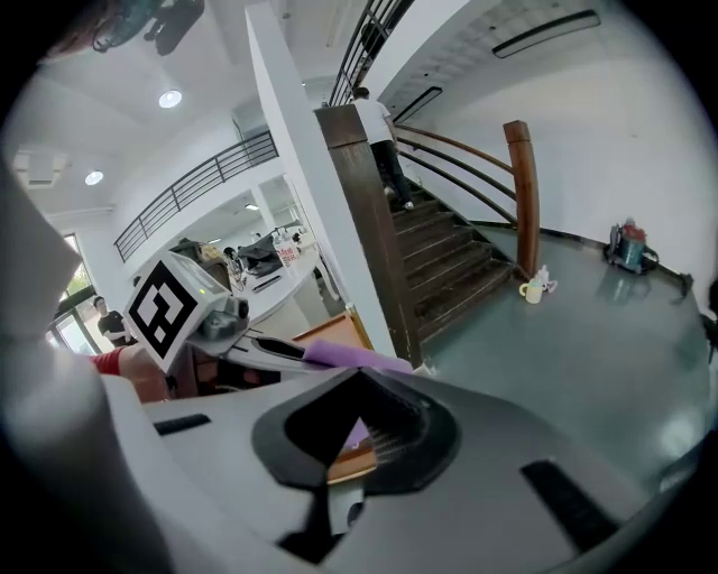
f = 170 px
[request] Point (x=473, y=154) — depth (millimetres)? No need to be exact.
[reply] 1140 mm
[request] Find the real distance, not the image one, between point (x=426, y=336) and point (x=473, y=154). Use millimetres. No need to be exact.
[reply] 1657 mm
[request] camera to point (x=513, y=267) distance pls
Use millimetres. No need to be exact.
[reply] 1228 mm
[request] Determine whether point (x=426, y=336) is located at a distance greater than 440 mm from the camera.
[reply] yes
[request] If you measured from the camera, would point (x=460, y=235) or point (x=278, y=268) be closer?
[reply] point (x=278, y=268)
